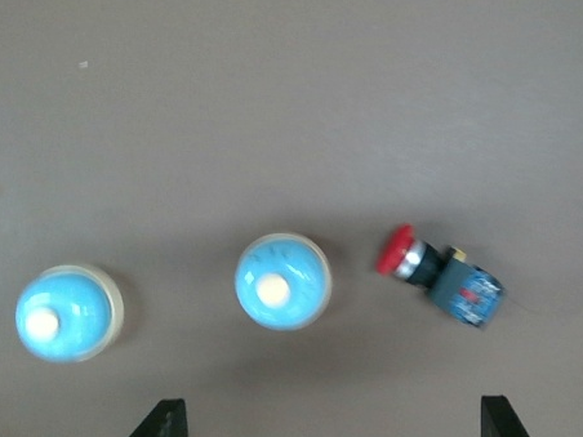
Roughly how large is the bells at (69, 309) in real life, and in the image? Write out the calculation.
Physical span ≈ 6.3 cm
Opposite edges: (69, 266), (69, 361)
Apparent span = 361 - 266 = 95 px
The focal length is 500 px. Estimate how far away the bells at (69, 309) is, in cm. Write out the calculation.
Distance from the camera = focal length × physical span / apparent span = 500 × 6.3 / 95 = 33.2 cm
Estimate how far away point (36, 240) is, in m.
0.345
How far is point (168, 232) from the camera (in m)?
0.343
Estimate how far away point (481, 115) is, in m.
0.333
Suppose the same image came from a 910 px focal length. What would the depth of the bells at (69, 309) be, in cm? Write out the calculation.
Distance from the camera = focal length × physical span / apparent span = 910 × 6.3 / 95 = 60.3 cm
